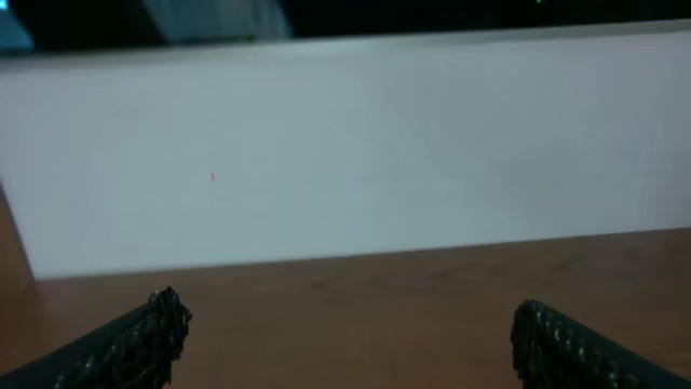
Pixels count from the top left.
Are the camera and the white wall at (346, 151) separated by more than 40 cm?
yes
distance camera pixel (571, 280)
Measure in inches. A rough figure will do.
21 in
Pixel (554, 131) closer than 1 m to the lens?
yes
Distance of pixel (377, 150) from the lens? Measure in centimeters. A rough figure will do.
60 cm
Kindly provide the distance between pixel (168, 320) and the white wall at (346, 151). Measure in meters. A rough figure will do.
0.52 m
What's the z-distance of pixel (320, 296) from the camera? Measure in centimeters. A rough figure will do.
52 cm
